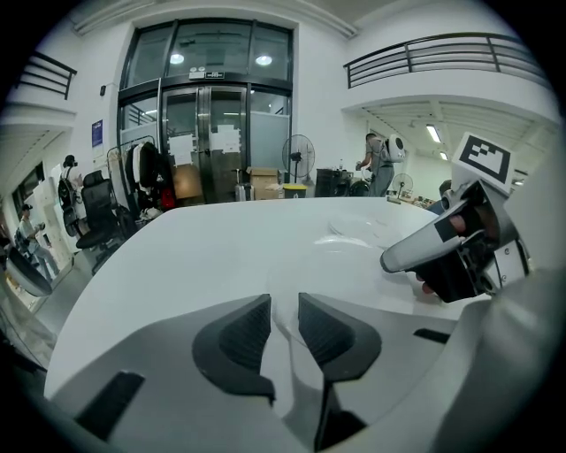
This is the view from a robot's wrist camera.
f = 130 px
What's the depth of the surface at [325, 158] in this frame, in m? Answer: The camera is 2.750 m from the surface at [325, 158].
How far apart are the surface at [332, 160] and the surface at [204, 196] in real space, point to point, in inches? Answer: It comes to 114.9 in.
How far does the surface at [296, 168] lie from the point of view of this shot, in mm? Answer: Approximately 2445 mm.
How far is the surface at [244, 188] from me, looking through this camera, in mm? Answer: It's 1998 mm away.
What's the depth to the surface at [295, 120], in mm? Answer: Somewhere near 2264 mm.
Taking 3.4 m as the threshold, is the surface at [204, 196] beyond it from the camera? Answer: No.
